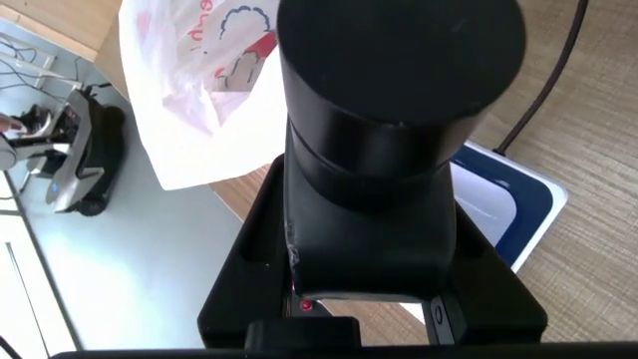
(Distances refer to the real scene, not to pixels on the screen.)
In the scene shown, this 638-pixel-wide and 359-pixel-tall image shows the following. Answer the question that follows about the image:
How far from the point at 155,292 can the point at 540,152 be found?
5.214 feet

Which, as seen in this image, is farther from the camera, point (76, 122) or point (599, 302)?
point (76, 122)

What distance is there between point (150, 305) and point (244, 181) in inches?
54.97

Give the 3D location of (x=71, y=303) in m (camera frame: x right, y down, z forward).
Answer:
(-1.397, 0.706, 1.825)

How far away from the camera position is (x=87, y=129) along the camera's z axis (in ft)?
5.225

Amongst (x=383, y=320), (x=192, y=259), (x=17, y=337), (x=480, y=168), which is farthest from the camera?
(x=17, y=337)

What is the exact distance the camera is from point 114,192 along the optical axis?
5.754 ft

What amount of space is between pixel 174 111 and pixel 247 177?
0.327 ft

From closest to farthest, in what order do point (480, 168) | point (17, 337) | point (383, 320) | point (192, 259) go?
point (480, 168) < point (383, 320) < point (192, 259) < point (17, 337)

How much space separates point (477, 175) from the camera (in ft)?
0.609

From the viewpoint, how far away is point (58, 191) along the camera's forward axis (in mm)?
1609

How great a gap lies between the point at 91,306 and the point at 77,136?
35.45 inches

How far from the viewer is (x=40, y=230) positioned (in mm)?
2155

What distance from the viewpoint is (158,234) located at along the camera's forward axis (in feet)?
4.889

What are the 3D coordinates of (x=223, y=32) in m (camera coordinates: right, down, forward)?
(-0.095, -0.151, 0.329)

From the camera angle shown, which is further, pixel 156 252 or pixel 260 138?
pixel 156 252

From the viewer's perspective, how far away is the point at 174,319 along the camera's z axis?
134.4 cm

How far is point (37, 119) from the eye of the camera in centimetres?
221.6

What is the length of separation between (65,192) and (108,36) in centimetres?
135.9

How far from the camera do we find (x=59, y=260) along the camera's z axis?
198.8cm

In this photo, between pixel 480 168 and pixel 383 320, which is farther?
pixel 383 320

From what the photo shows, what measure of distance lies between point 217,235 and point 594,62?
1.258 meters

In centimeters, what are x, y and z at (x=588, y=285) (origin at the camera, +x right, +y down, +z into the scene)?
(16.5, 6.4, 19.4)
